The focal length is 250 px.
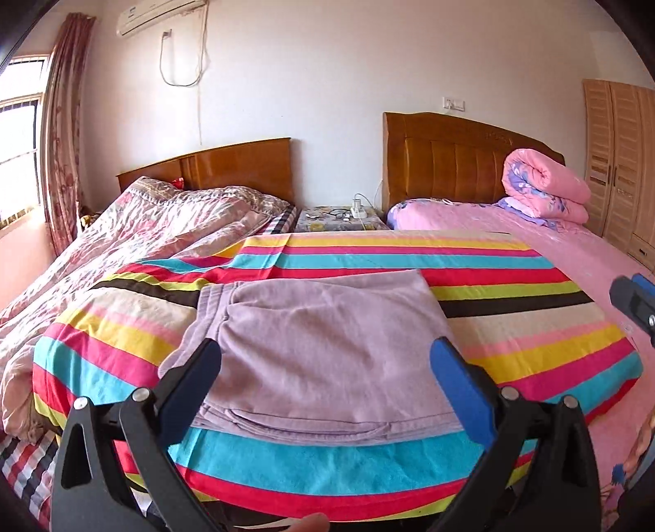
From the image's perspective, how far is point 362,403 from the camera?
0.20 metres

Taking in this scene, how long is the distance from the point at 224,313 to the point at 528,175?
68.34 inches

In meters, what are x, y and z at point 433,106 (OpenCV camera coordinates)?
(0.747, -1.123, 1.411)

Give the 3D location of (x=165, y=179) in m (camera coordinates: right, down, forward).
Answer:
(-1.216, -0.657, 1.552)

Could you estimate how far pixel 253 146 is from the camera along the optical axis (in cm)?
150.3

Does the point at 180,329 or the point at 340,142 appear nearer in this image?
the point at 180,329

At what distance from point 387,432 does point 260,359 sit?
0.14 m

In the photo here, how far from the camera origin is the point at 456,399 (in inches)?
3.19

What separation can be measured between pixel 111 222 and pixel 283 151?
1.26 metres

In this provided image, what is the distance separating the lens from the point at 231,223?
124.3 cm

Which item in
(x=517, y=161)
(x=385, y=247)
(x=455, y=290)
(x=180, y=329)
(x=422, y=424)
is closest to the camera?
(x=422, y=424)

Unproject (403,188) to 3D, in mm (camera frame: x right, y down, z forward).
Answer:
(491, -504, 1547)

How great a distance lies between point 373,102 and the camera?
4.663ft

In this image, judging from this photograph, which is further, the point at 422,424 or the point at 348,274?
the point at 348,274

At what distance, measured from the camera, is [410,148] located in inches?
56.40

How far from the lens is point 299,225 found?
140.6cm

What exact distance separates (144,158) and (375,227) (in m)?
1.86

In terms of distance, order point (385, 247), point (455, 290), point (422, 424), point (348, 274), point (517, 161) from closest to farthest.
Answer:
1. point (422, 424)
2. point (455, 290)
3. point (348, 274)
4. point (385, 247)
5. point (517, 161)

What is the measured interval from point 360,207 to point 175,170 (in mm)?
1372

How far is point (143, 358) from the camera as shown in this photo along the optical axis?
266mm

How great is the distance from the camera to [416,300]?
0.33 metres

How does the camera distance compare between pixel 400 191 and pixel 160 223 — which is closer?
pixel 160 223

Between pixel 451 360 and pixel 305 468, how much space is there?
0.19m
